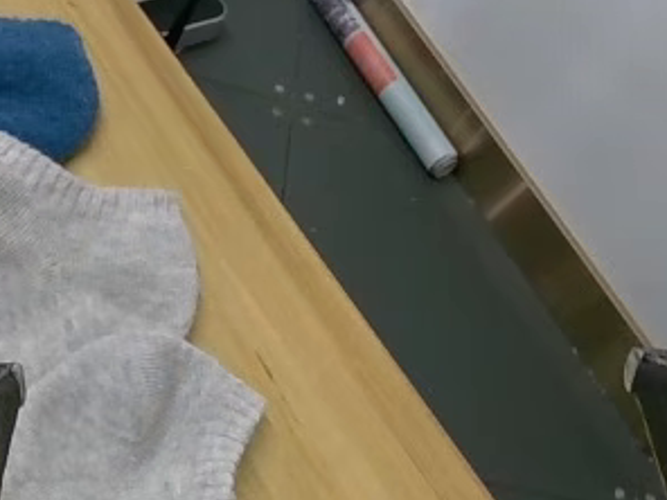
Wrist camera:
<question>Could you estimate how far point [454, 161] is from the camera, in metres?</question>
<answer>~1.226 metres</answer>
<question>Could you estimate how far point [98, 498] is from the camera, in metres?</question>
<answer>~0.251 metres</answer>
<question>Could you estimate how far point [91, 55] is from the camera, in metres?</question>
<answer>~0.341 metres</answer>
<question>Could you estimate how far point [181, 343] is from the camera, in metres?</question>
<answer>~0.280 metres</answer>
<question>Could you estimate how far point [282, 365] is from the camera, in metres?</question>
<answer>~0.298 metres</answer>
